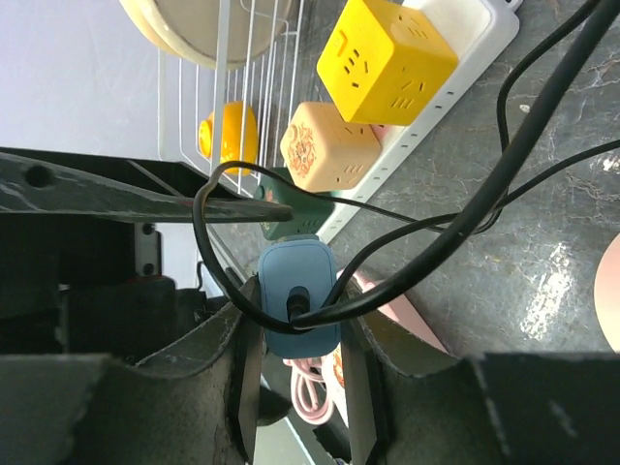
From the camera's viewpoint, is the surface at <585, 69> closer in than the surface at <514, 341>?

yes

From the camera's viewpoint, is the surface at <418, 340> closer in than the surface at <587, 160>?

yes

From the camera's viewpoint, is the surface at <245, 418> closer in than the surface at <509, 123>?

yes

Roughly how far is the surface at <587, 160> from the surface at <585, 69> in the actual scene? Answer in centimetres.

about 5.0cm

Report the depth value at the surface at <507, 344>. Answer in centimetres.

about 26.2cm

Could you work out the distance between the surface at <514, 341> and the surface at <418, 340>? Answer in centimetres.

about 21.2cm

